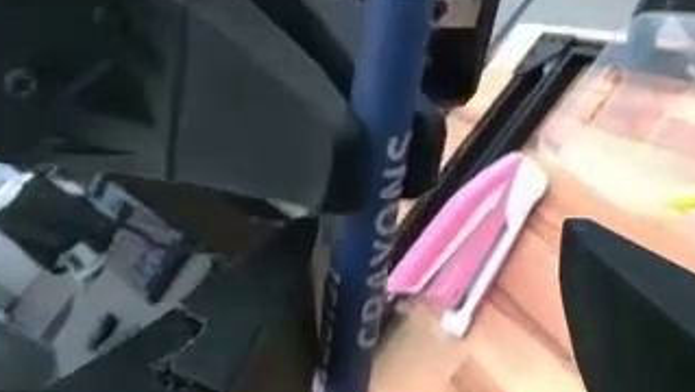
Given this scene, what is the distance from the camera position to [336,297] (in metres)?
0.095

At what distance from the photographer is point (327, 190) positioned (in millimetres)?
88

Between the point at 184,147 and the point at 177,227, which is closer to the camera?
the point at 184,147

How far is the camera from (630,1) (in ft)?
7.328

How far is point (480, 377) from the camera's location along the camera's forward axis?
1.880ft

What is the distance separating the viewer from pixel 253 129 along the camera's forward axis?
9.9 centimetres

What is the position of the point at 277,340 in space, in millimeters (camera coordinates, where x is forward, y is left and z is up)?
(78, 7, -15)

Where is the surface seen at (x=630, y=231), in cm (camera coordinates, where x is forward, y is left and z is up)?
(53.2, -21.6, -2.7)

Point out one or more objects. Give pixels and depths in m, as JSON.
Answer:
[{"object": "slim blue pen", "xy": [380, 164], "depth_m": 0.088}]

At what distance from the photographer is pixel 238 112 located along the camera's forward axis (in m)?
0.101

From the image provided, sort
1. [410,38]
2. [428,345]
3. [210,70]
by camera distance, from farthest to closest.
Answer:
[428,345]
[210,70]
[410,38]

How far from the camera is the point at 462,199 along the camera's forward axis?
61.9cm

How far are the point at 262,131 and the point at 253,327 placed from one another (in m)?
0.034

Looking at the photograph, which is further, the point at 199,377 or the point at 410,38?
the point at 410,38

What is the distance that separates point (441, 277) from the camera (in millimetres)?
607

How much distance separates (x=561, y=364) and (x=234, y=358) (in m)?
0.488

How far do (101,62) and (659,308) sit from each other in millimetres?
96

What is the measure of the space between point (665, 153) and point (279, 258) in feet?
1.734
